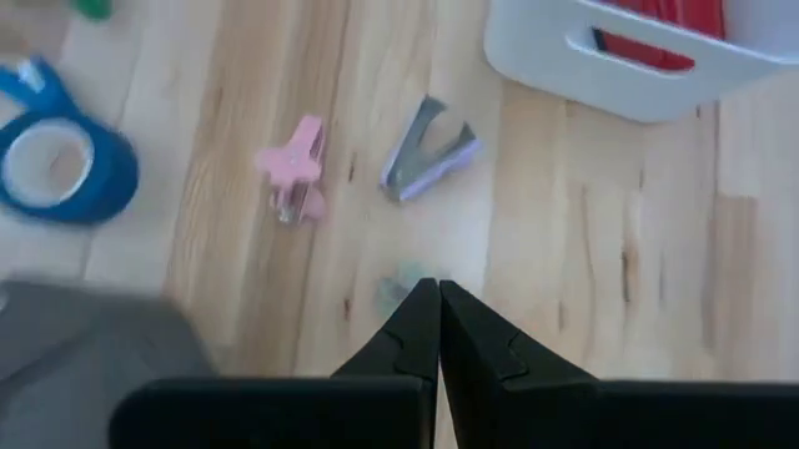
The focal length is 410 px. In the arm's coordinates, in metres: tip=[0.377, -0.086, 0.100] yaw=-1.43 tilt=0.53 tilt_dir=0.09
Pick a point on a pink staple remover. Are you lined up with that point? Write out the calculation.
Pink staple remover: at (290, 162)
Where the gripper would land: (414, 298)
Gap right in the picture ≈ -0.063 m
Gap up in the picture ≈ 0.064 m
Picture right, in the arm's axes = (cos(yaw), sin(yaw)) = (cos(-1.43), sin(-1.43)) = (0.140, -0.990)
Picture up, in the arm's axes = (-sin(yaw), cos(yaw)) = (0.990, 0.140)
Move = gap right * picture right + gap up * picture up = -0.063 * (0.140, -0.990) + 0.064 * (0.990, 0.140) = (0.055, 0.071) m
Goal = tip + move = (0.377, -0.086) + (0.055, 0.071) = (0.432, -0.015) m
Length of the move = sqrt(0.055^2 + 0.071^2) = 0.090 m
Lined up (within 0.02 m)? 0.090 >= 0.02, so no
